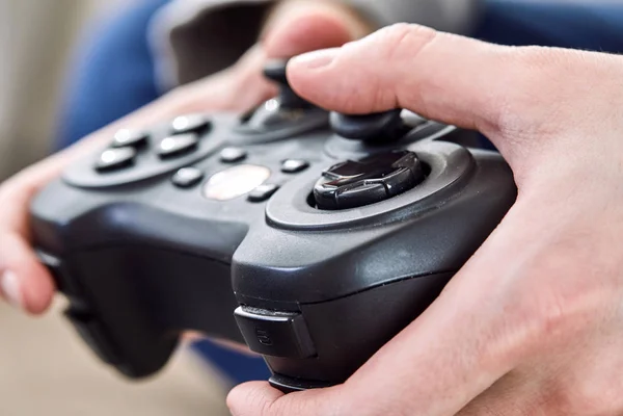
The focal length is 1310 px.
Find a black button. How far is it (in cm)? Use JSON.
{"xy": [368, 180], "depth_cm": 29.1}
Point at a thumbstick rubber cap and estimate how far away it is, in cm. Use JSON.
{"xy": [369, 126], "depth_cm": 31.9}
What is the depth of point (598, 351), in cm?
27.1
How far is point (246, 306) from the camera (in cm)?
28.3
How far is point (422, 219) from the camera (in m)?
0.28
